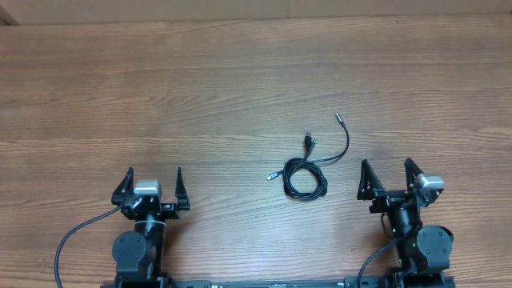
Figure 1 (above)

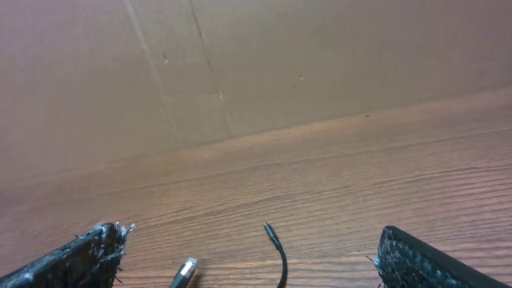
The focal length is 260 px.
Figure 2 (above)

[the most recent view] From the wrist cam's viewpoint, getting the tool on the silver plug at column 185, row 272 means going down.
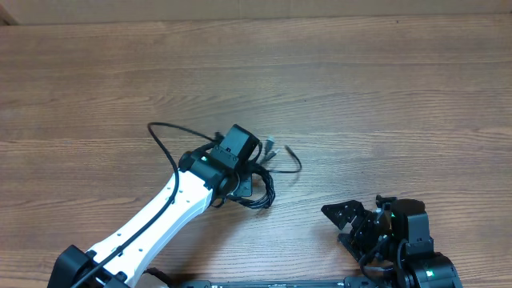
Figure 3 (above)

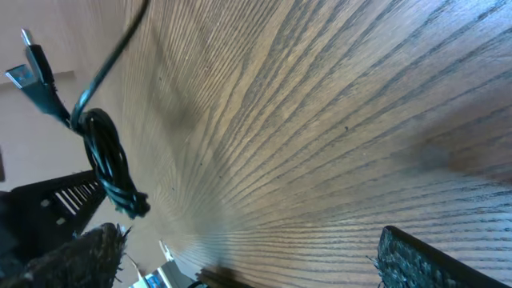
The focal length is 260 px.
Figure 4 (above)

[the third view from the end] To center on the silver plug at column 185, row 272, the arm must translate left.
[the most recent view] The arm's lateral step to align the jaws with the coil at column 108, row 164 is twelve centimetres left.
